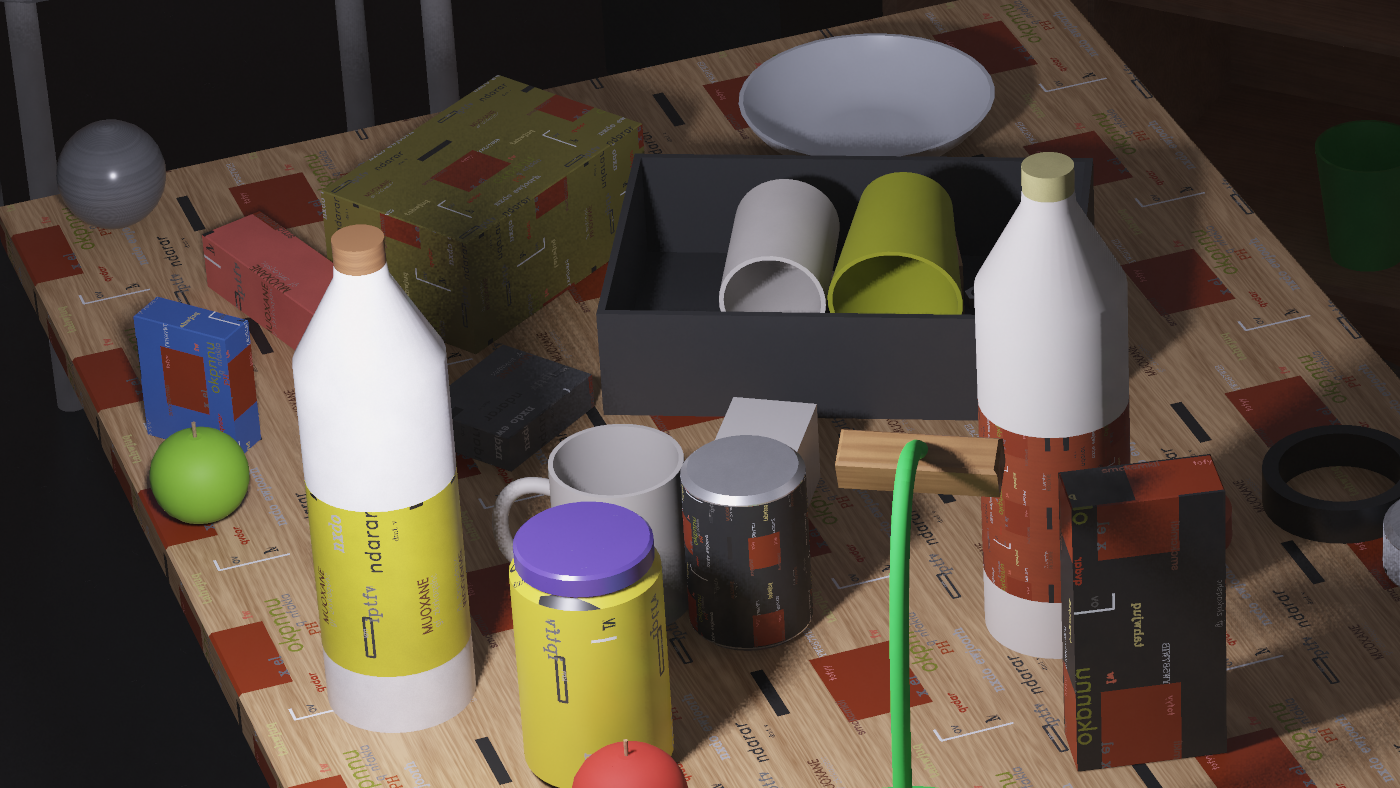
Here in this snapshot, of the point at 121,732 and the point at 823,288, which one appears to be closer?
the point at 823,288

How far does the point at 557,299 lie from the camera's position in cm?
382.4

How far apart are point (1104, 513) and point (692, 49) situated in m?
2.389

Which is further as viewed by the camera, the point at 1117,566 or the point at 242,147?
the point at 242,147

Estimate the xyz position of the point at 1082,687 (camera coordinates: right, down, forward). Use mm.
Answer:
(217, 167, 3321)

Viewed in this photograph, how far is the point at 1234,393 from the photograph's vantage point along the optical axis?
145.05 inches

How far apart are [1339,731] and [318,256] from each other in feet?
2.643

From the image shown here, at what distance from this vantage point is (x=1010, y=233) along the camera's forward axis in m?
3.336

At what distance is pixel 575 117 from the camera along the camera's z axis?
3.855 metres

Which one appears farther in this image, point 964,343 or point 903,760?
point 964,343

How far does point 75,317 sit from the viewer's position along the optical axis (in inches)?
151.08

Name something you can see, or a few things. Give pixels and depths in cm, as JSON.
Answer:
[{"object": "can", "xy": [747, 542], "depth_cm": 342.7}, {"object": "bowl", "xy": [867, 97], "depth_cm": 401.7}]

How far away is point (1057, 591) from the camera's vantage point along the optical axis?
342.3 centimetres

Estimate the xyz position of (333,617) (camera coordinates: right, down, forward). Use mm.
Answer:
(-213, 130, 3395)

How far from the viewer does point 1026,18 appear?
4.112 m

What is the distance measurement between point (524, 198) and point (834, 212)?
20.0cm

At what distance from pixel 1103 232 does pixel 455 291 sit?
1.436ft

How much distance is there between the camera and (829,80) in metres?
4.022
